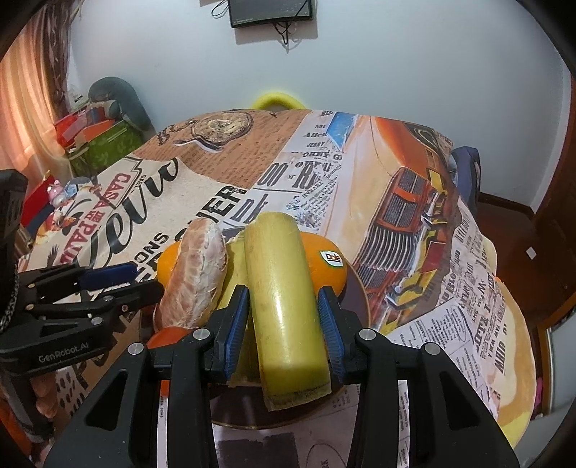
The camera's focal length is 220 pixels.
Which has the lower depth value, the surface at (455, 202) or the surface at (397, 90)?
[a] the surface at (455, 202) [b] the surface at (397, 90)

a

For the log: distance between the surface at (148, 331) and the surface at (455, 202)?
[a] 80.4 cm [b] 40.9 cm

b

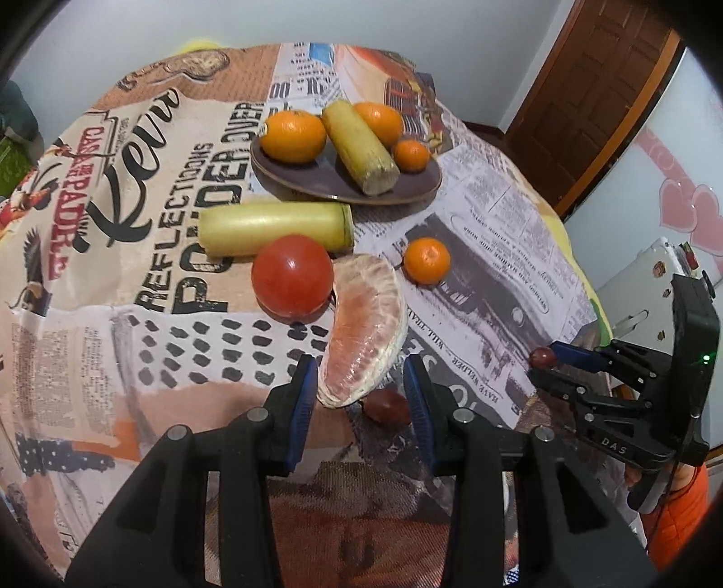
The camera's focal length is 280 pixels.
Which has the lower depth value, the surface at (215, 417) or the surface at (248, 322)?
[a] the surface at (248, 322) [b] the surface at (215, 417)

b

For the log: distance between the surface at (589, 358) and the surface at (297, 396)?
[a] 8.4 cm [b] 23.2 cm [c] 14.0 cm

b

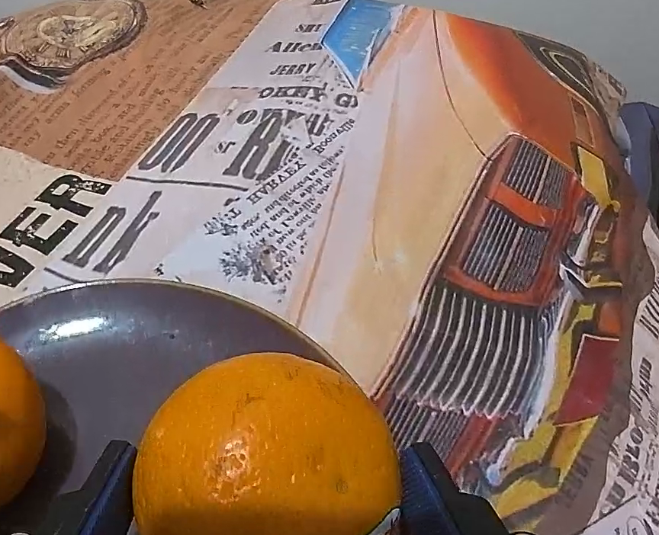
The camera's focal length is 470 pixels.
Which has the lower depth value, the surface at (78, 416) or the surface at (421, 11)?
[a] the surface at (78, 416) [b] the surface at (421, 11)

a

For the log: distance between the surface at (421, 11) and the surface at (390, 464)?
[a] 36.8 cm [b] 51.9 cm [c] 73.1 cm [d] 103.0 cm

a

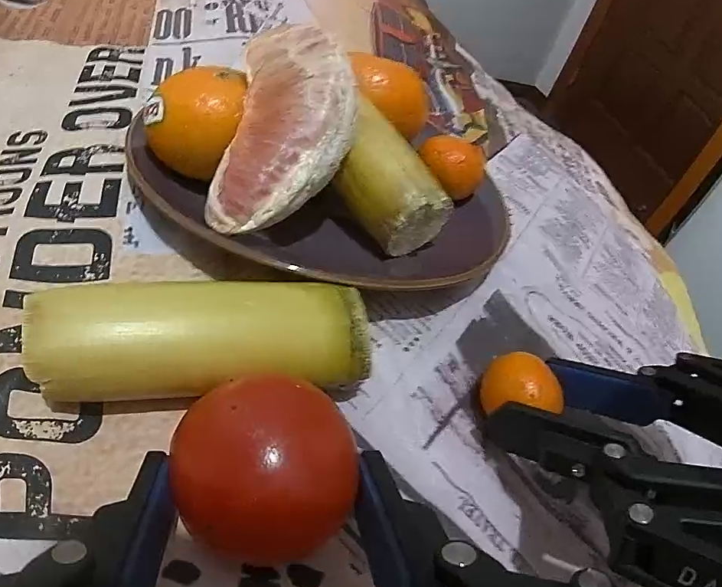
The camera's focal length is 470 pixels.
Which has the lower depth value, the surface at (623, 496) or the surface at (318, 285)?
[a] the surface at (623, 496) [b] the surface at (318, 285)

a

For the log: distance between the surface at (318, 285) and the surface at (264, 409)?
[a] 6.0 cm [b] 0.6 cm [c] 2.8 cm [d] 1.3 cm

a

